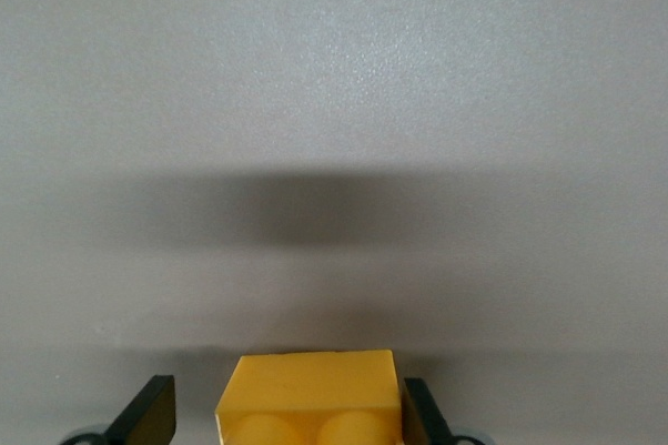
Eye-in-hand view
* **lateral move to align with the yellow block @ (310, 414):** right: 0.008 metres
